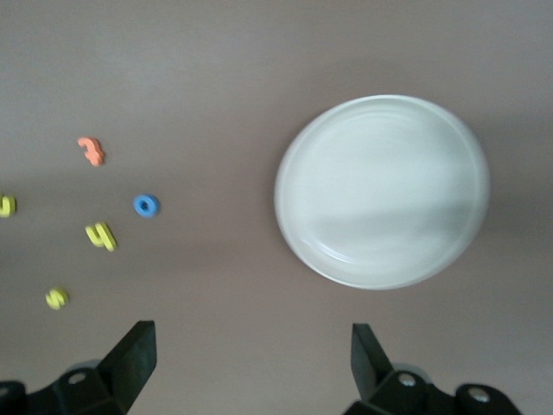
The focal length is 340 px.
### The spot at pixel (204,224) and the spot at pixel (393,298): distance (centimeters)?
About 23.6 cm

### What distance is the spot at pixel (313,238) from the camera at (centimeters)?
About 36.5 cm

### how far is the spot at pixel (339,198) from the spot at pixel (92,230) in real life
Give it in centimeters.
About 29.2 cm

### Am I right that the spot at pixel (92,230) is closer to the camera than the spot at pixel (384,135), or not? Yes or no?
No

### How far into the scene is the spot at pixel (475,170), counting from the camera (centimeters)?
About 31.1 cm

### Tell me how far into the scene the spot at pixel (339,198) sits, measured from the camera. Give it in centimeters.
About 35.0 cm

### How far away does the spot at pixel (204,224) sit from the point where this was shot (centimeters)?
About 38.5 cm

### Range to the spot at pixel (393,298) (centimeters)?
About 39.0 cm

